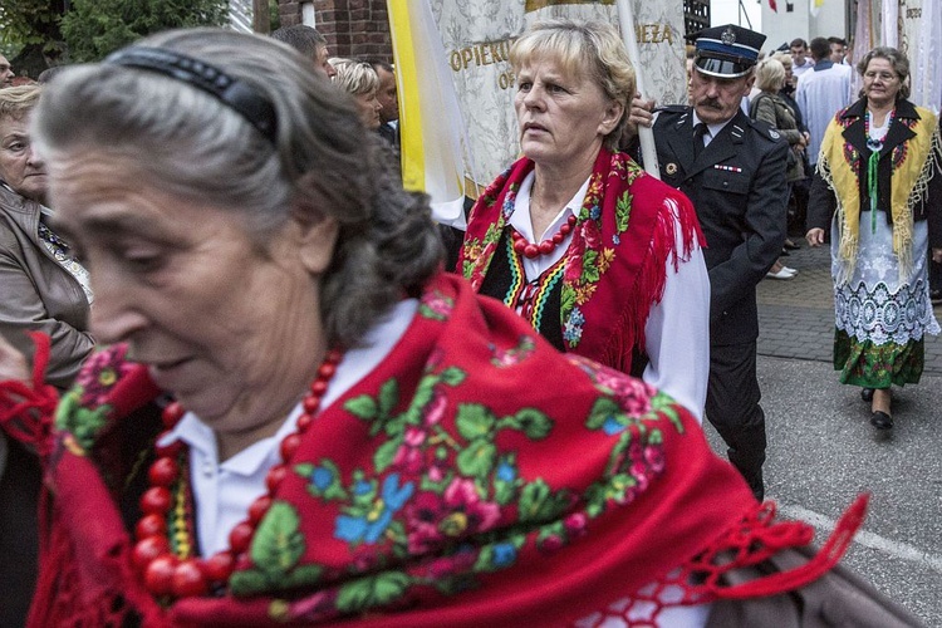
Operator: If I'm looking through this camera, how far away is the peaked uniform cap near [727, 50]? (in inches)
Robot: 193 inches
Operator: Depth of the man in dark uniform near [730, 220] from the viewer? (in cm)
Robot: 472 centimeters
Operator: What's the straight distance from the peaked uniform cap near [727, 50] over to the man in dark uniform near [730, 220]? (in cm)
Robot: 56 centimeters
